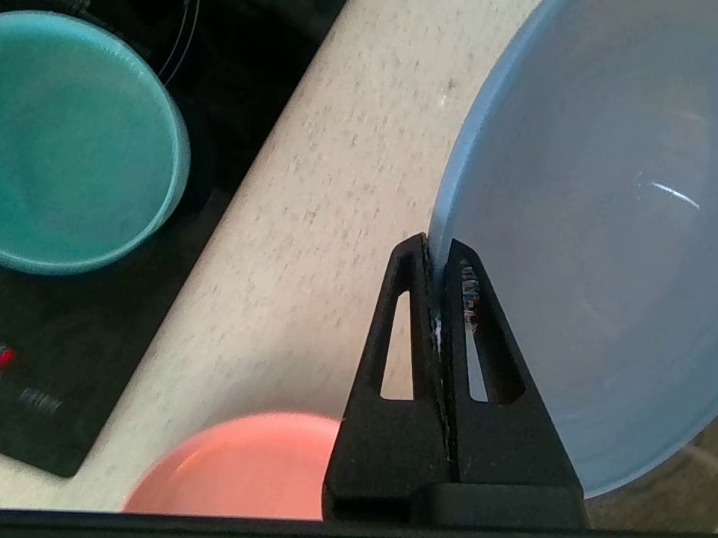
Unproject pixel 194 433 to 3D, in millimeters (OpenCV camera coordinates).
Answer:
(-108, 108, 323)

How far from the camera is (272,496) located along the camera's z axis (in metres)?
0.332

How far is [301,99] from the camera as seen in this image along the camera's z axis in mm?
302

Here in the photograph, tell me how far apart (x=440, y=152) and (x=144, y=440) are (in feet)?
0.884

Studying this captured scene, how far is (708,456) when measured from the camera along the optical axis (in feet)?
2.035

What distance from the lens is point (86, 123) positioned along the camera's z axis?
0.278 metres

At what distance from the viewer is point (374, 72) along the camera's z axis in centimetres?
30.6

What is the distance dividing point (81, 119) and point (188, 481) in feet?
0.745

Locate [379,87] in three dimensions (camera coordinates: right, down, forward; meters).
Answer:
(0.013, -0.115, 0.308)

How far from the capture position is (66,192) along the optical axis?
0.281 metres

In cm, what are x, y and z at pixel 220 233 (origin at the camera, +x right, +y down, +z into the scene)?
(-8.6, -2.2, 30.6)

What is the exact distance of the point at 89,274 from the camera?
0.992 feet

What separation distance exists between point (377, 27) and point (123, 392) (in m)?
0.281

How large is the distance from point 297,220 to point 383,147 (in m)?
0.072

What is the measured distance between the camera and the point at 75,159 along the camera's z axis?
28.0cm

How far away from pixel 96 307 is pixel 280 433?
14.0 centimetres

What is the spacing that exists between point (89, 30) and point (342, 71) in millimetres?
137

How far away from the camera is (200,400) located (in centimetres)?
31.8
